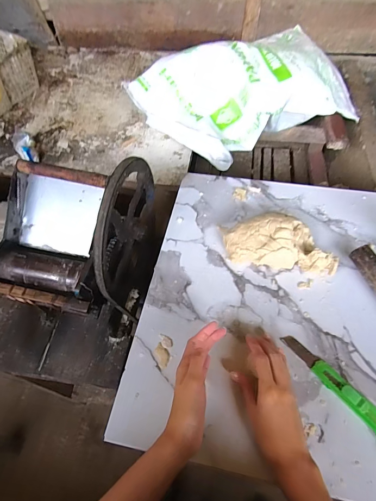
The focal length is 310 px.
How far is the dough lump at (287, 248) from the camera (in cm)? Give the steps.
Edges: (223, 246), (337, 257)
True span ~ 19.0 cm
Apparent span = sqrt((337 - 223)**2 + (257 - 246)**2) = 115 px
Depth = focal length * true span / apparent span = 310 * 19.0 / 115 = 51.2 cm
